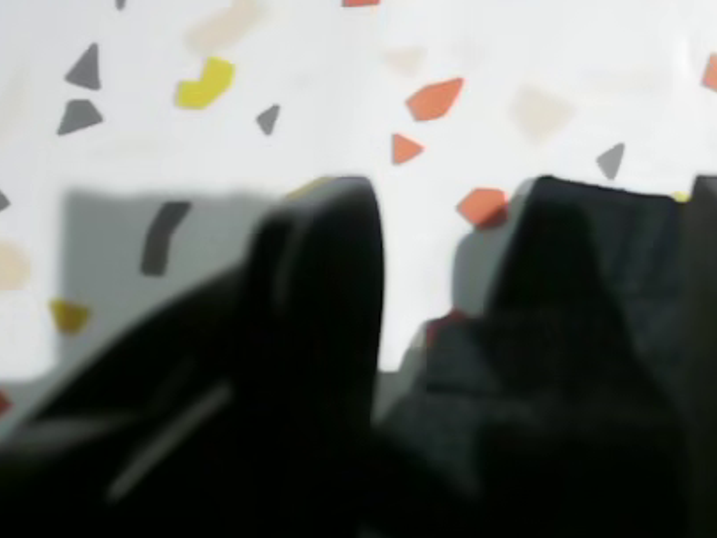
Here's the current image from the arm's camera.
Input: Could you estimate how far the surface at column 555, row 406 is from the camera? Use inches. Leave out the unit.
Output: 6.2
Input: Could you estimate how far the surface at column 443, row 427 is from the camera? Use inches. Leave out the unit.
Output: 6.3
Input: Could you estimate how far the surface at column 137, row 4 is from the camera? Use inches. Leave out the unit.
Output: 8.3
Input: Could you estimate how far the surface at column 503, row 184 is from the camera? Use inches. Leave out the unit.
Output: 7.3
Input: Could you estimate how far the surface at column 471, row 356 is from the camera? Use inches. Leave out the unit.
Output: 6.4
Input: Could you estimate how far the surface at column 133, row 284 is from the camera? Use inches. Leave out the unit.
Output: 7.6
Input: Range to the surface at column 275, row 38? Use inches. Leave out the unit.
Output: 8.0
